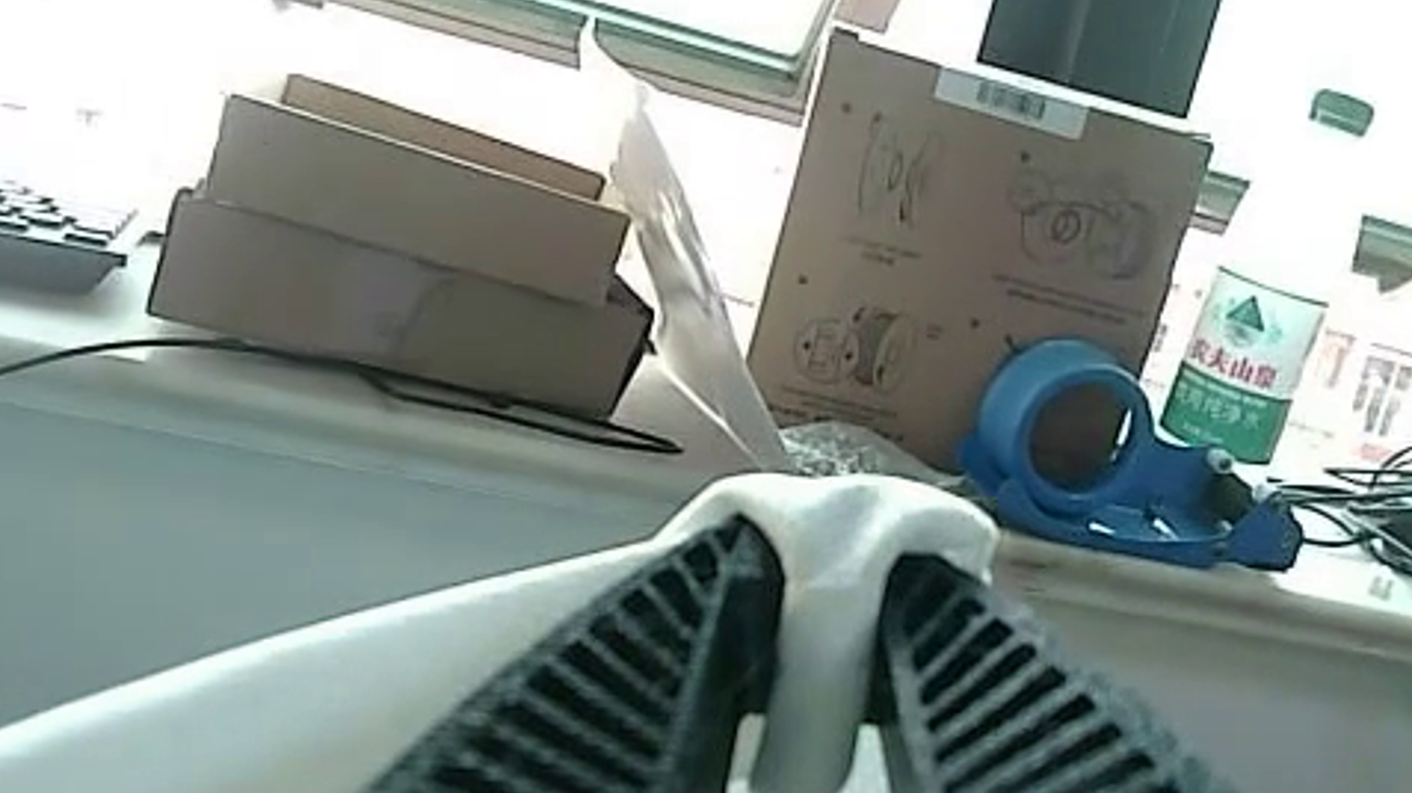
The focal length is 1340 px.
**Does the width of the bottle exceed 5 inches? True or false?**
False

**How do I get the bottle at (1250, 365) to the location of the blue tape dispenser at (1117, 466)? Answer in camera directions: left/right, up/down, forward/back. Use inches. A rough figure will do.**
3 inches to the left, then 2 inches down, then 1 inch back

